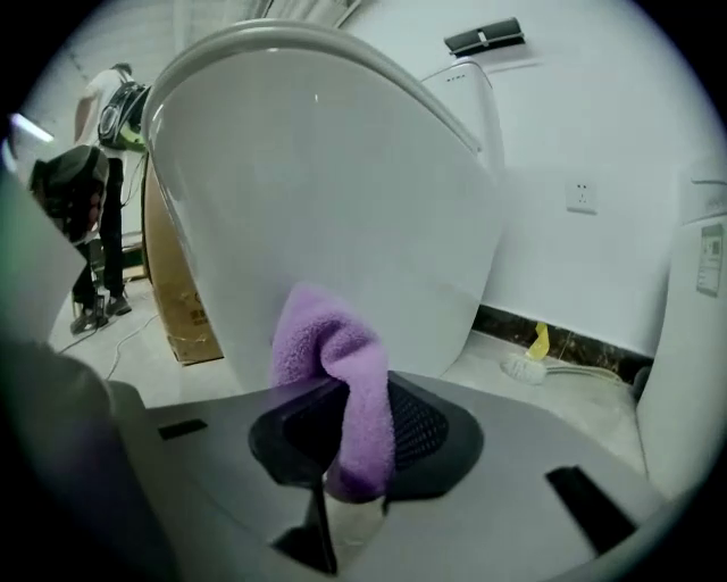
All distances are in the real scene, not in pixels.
**How far is point <507, 301> from point <490, 306>?**
It's about 6 cm.

**Quick check: how far is point <523, 272> from point <222, 373>?**
Somewhere around 81 cm.

**Depth comparison between point <520, 297> and point <490, 306>: which is farther?**
Point <490, 306> is further.

**distance camera point <222, 373>**
About 31 cm from the camera.

